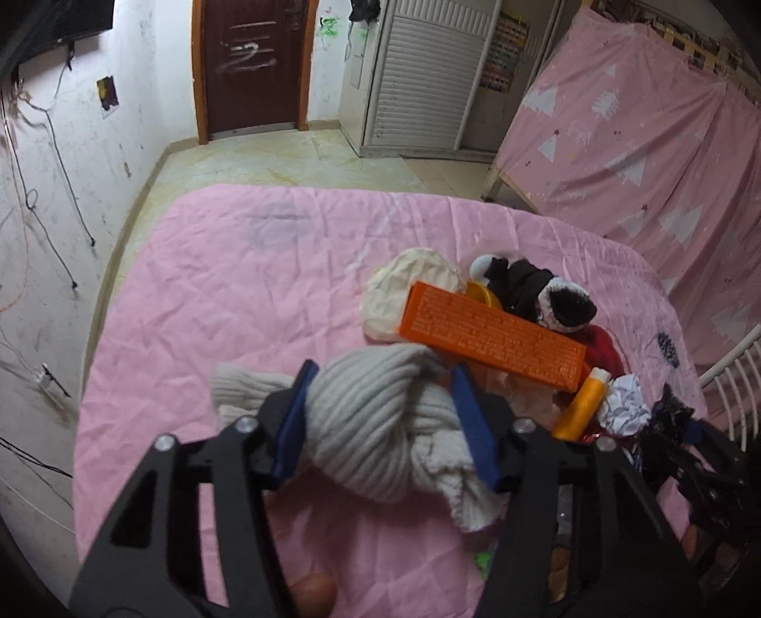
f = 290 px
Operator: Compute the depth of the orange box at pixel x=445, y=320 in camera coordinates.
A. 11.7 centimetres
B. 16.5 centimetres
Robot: A
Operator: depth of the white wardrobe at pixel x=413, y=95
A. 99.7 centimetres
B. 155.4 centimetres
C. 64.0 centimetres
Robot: B
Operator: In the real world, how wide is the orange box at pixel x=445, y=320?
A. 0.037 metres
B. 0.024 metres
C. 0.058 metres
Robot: B
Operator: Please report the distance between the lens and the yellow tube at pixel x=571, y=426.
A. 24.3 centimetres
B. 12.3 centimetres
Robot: B
